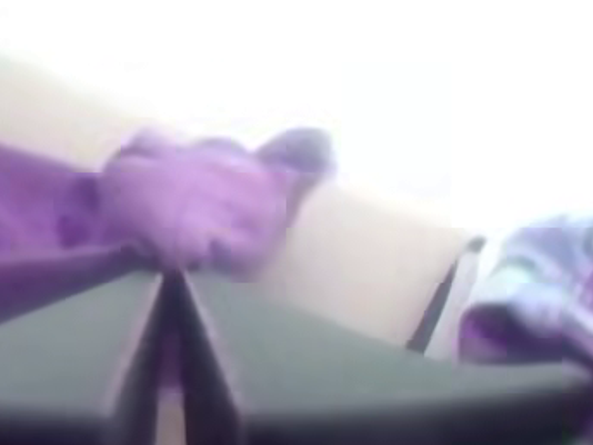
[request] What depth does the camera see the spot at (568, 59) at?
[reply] 50.4 centimeters
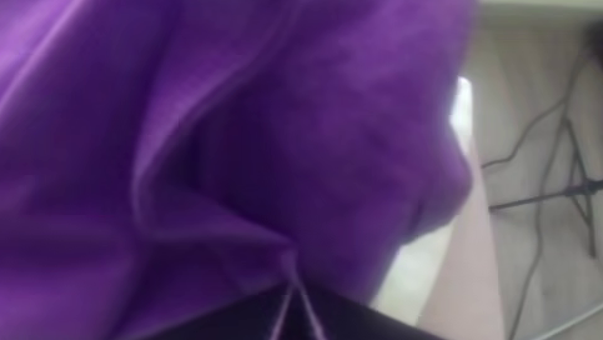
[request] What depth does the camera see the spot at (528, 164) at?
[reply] 107.7 centimeters
